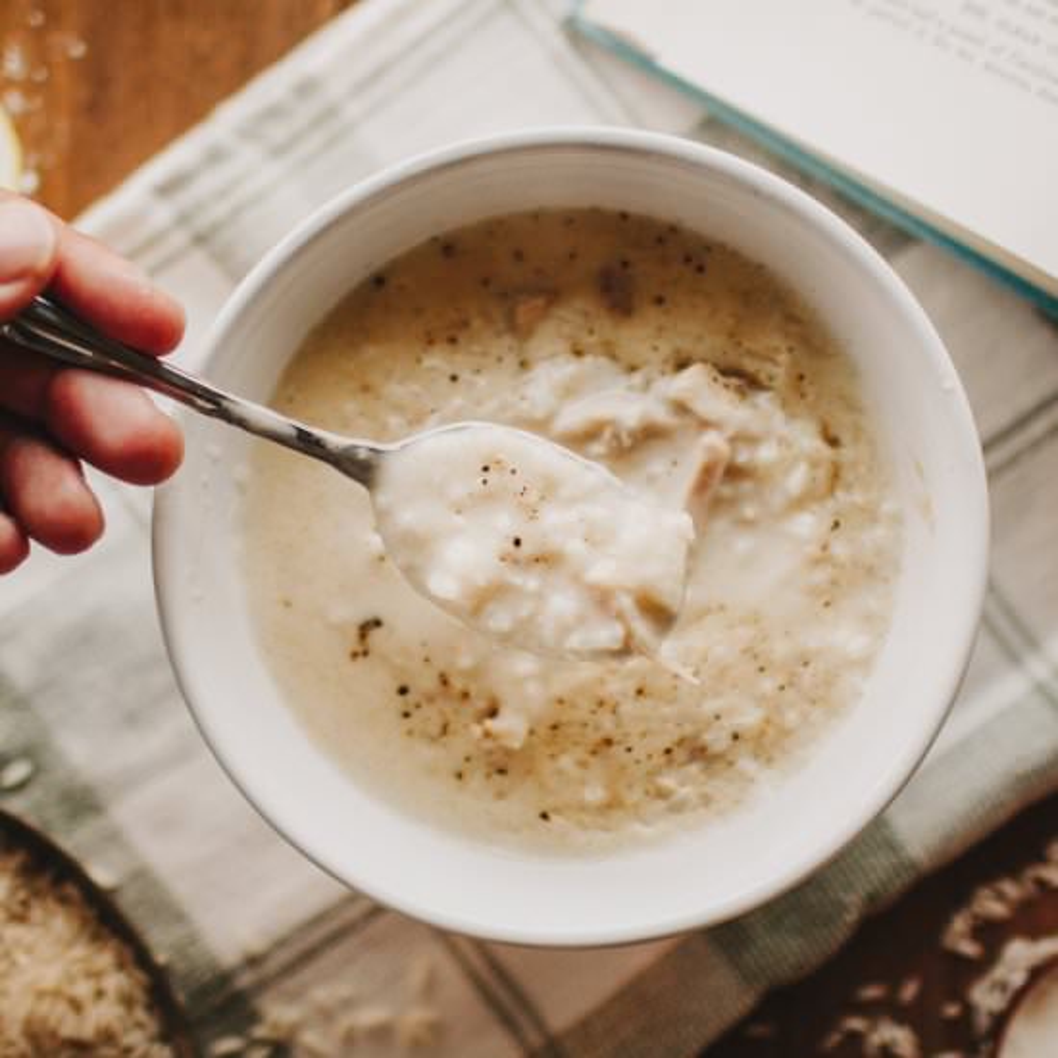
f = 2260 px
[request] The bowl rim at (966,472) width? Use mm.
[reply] Roughly 151 millimeters.
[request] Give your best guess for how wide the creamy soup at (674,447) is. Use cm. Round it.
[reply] 12 centimeters, roughly.
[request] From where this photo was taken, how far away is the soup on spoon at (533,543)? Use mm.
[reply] Roughly 411 millimeters from the viewpoint.
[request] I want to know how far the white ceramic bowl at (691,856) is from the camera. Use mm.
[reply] Estimated at 430 millimeters.
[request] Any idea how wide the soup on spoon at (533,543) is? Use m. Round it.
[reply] 0.04 meters, roughly.
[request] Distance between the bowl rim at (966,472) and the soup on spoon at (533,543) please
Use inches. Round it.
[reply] 3 inches or so.
